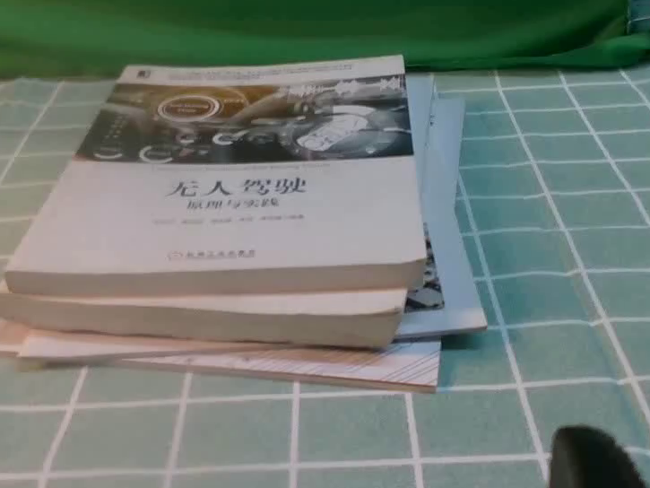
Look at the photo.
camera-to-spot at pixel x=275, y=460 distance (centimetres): 30
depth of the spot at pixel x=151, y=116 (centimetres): 44
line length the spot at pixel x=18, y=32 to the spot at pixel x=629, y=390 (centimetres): 48
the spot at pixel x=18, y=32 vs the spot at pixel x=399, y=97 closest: spot at pixel x=399, y=97
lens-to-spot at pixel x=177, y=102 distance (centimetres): 45
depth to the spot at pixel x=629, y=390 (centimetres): 32
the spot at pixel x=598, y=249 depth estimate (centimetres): 40
